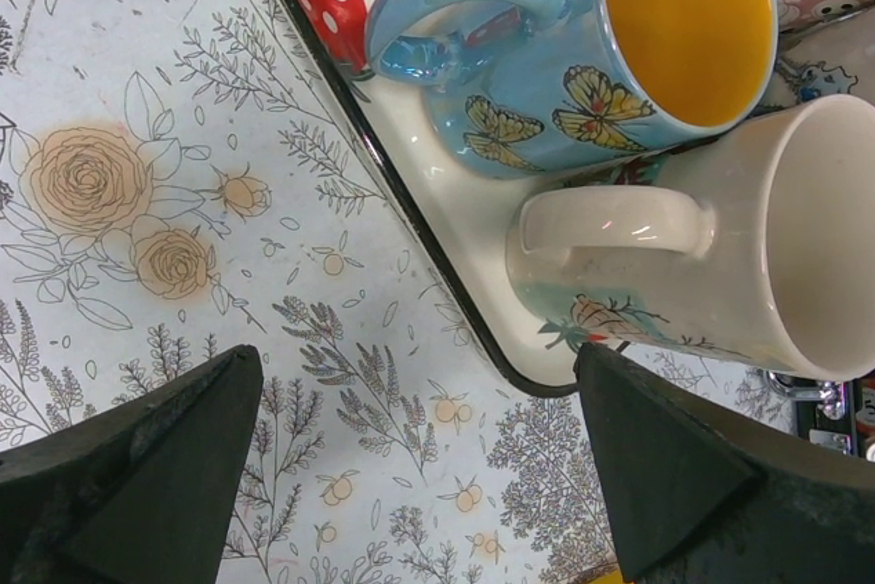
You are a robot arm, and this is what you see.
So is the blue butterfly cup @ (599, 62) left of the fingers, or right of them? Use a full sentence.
Aligning the TCP with the blue butterfly cup @ (599, 62) requires a shift to the right.
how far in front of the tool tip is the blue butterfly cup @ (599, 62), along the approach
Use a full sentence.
Along the gripper's pointing direction, the blue butterfly cup @ (599, 62) lies ahead of the fingertips by 8.3 cm.
